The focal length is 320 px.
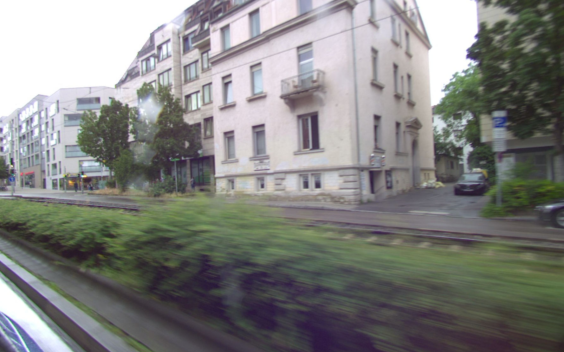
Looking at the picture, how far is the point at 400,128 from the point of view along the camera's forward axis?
24.7 m

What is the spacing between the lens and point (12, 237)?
7.22m

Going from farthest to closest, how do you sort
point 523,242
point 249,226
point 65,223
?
point 249,226 → point 523,242 → point 65,223

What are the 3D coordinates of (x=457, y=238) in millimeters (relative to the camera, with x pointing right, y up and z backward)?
(4431, -1530, -8192)

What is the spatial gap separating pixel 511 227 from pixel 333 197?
29.9ft

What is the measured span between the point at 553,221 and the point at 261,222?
30.6 feet

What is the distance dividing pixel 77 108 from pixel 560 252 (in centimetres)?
6940

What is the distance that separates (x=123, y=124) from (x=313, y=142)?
2309cm

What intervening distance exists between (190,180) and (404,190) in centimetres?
2155

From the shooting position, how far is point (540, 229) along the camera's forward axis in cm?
992

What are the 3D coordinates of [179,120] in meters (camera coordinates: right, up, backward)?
(-9.09, 4.82, -27.79)

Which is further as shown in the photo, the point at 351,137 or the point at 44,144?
the point at 44,144

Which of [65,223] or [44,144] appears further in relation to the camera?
[44,144]

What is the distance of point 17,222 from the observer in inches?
253

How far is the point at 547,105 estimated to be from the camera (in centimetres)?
1415

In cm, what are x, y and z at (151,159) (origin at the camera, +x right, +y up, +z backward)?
(-1156, 142, -2751)

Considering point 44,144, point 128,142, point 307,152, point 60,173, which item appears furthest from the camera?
point 44,144

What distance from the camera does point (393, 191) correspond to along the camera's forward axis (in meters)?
22.5

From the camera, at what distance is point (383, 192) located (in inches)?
844

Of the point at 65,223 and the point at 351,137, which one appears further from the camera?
the point at 351,137

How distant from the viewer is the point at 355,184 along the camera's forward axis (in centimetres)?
1797

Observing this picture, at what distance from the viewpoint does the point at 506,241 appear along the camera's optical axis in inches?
300

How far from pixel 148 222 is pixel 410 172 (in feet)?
66.3
